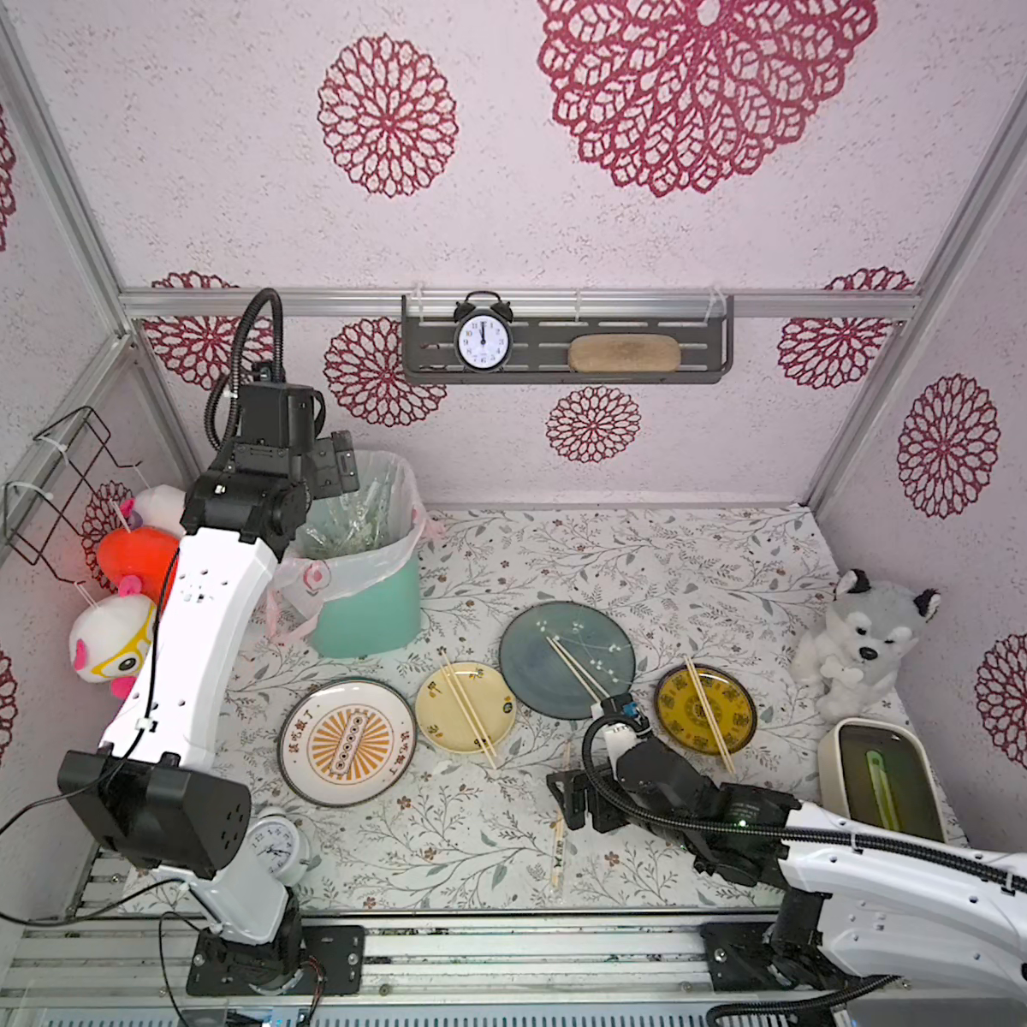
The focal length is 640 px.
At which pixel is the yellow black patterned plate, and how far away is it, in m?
(679, 711), 0.963 m
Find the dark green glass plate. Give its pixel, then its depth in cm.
(535, 674), 99.5 cm
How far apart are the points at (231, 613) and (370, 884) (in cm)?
50.2
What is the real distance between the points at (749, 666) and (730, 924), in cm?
38.4
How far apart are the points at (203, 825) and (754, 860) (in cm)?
46.0
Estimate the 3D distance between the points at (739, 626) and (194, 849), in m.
0.894
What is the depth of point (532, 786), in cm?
89.7
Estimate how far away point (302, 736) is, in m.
0.935
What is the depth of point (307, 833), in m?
0.852
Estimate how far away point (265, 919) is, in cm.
62.9
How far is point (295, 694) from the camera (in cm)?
98.9
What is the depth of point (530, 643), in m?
1.021
